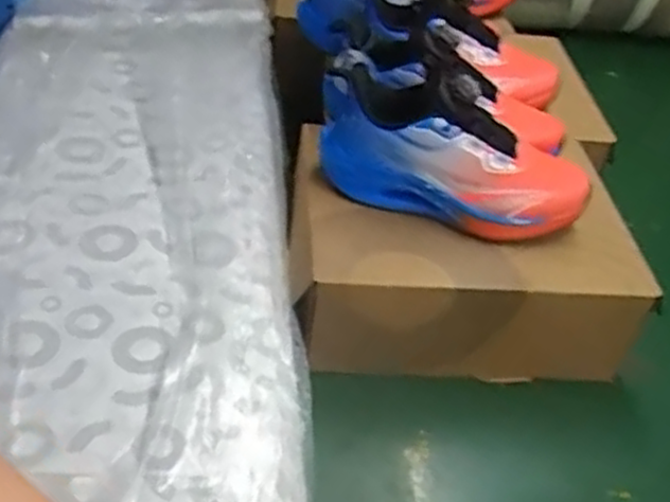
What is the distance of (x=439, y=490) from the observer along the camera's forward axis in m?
0.638

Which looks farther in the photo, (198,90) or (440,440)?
(198,90)

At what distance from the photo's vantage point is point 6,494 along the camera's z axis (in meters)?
0.364

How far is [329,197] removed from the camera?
2.372 feet

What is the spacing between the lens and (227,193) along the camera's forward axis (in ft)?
2.432

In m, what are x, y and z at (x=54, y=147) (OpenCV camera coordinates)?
(-0.281, -0.104, 0.783)

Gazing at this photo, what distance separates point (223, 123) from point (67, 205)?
0.206 meters

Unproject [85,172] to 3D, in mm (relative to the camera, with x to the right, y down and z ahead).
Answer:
(-241, -76, 754)

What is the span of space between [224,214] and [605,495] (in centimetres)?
40.5

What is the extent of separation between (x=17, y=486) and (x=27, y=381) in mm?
203

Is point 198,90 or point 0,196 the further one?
point 198,90

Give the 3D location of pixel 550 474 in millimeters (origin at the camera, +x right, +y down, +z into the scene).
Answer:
(180, 187, 665)

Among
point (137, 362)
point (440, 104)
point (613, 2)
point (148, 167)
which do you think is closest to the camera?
point (137, 362)

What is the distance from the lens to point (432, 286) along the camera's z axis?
0.660m

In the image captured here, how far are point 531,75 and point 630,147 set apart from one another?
0.345m

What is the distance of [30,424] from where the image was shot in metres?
0.536

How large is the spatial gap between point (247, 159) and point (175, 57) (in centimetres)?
19.1

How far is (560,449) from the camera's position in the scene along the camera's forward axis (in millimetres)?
688

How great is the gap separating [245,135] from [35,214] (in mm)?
239

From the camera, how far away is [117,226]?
0.693 m

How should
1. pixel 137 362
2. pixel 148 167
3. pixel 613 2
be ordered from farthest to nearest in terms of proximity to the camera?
pixel 613 2, pixel 148 167, pixel 137 362

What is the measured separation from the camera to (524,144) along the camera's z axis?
0.716 m
